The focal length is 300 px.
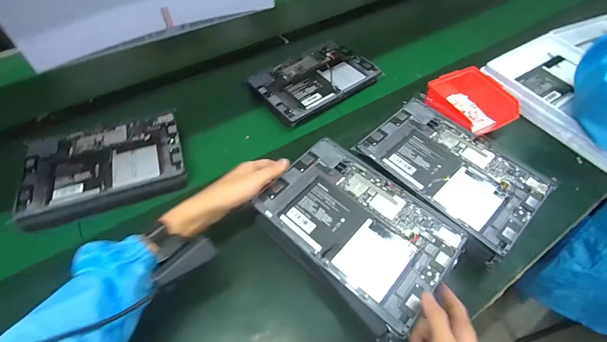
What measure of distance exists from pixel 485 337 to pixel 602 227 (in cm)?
73.4

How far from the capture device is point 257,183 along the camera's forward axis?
408mm

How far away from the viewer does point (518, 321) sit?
1.052m

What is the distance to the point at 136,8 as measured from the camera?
0.576 metres

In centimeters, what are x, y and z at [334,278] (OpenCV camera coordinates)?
(3.8, 13.2, 36.6)

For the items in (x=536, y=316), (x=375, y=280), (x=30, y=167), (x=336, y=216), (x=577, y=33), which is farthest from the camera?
(x=536, y=316)

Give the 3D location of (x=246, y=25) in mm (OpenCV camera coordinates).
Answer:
(-199, -507, 1076)

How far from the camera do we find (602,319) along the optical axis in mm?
749

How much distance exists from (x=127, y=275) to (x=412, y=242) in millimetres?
337

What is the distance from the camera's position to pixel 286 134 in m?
0.594

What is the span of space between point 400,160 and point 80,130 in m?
0.577

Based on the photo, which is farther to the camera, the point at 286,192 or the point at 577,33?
the point at 577,33

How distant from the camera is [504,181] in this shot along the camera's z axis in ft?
1.499

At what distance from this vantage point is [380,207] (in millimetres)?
428

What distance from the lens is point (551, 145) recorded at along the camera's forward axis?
0.578 meters

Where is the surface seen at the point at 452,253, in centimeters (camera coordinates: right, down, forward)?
(19.5, 10.8, 38.9)

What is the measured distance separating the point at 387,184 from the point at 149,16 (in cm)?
54.5

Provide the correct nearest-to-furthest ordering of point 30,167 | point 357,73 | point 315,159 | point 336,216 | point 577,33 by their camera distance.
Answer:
point 336,216 → point 315,159 → point 30,167 → point 357,73 → point 577,33

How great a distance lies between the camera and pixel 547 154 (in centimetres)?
57.4

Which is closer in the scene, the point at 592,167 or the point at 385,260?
the point at 385,260

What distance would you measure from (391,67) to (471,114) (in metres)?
0.224

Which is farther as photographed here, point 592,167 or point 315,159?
point 592,167

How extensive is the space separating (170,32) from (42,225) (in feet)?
1.371
